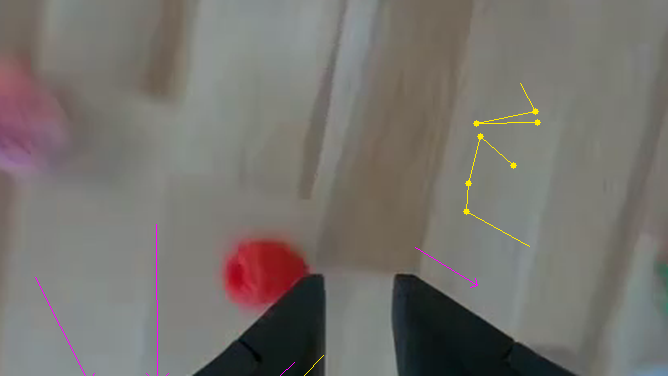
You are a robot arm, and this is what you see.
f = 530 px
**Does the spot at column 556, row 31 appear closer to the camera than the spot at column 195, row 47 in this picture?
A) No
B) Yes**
A) No

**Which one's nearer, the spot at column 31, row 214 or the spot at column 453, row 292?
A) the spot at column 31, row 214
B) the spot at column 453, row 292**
A) the spot at column 31, row 214

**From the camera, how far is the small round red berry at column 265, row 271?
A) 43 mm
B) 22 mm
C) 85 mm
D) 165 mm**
D) 165 mm

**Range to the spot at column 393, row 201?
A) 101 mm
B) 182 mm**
B) 182 mm

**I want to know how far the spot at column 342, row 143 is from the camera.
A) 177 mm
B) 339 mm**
A) 177 mm

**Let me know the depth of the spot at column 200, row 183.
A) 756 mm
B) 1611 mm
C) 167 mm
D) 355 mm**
C) 167 mm

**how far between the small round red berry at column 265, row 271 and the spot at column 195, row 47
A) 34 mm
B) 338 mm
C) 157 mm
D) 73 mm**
D) 73 mm

